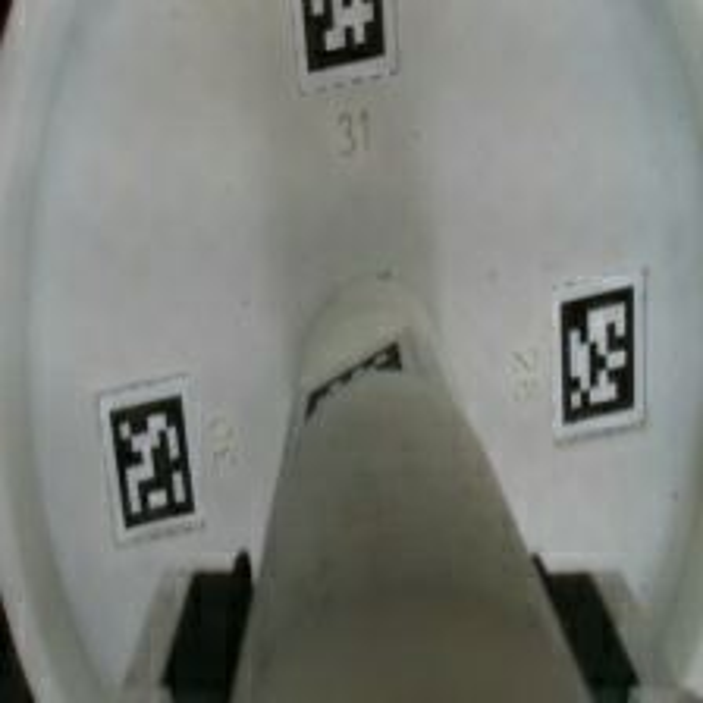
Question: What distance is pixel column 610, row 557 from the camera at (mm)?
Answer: 147 mm.

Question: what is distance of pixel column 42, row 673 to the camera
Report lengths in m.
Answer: 0.135 m.

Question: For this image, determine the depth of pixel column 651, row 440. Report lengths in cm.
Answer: 14.2 cm.

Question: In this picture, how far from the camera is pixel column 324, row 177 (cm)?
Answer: 13.1 cm.

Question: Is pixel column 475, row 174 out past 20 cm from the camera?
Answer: No.

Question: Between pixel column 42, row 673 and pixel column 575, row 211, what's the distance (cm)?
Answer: 16.1 cm.

